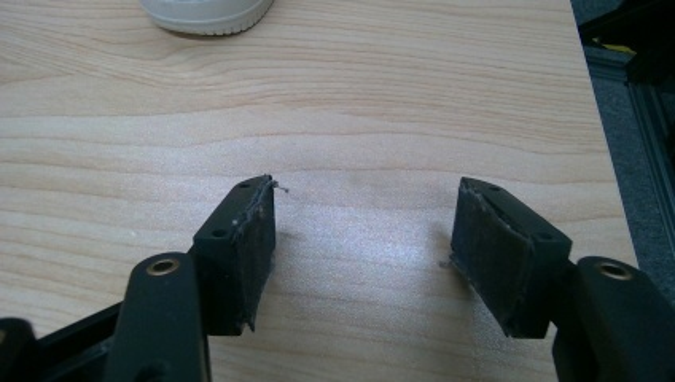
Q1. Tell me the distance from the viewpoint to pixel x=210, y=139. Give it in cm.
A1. 12.8 centimeters or so.

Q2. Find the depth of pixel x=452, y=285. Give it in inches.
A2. It's roughly 4.1 inches from the lens.

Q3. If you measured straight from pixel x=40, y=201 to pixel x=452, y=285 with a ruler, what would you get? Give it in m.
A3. 0.137 meters

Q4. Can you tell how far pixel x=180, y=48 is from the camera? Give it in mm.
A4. Close to 152 millimeters.

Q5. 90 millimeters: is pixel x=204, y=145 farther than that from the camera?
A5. Yep.

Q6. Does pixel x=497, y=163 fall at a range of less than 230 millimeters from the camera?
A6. Yep.

